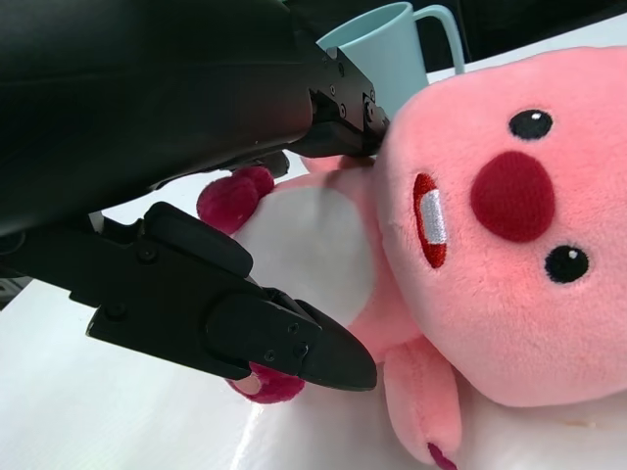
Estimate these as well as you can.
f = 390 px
Question: Report the depth value at the point at (21, 435). I need it in metres.
Answer: 0.266 metres.

Question: Report the depth value at the point at (281, 316). I need it in metres.
Answer: 0.097 metres.

Question: Report the depth value at the point at (61, 237). I need it in metres.
Answer: 0.071 metres.

Question: Report the depth value at the point at (378, 436). I need it in metres.
Answer: 0.164 metres.

